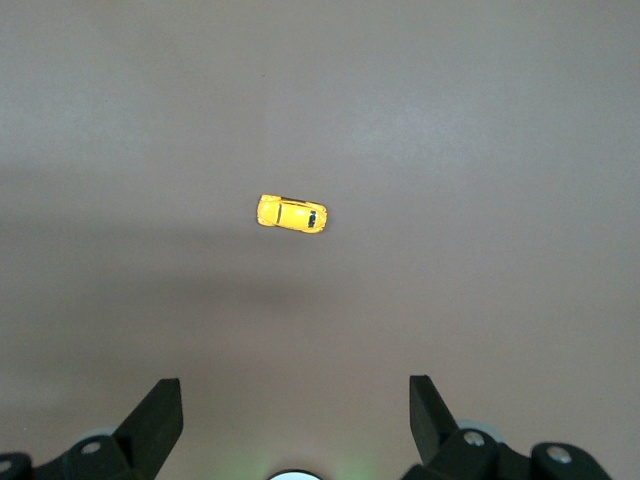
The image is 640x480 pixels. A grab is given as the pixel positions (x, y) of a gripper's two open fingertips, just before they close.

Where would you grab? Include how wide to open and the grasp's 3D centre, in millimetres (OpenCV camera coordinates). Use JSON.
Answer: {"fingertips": [[290, 232], [296, 194]], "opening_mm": 60, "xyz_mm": [-45, -43, 600]}

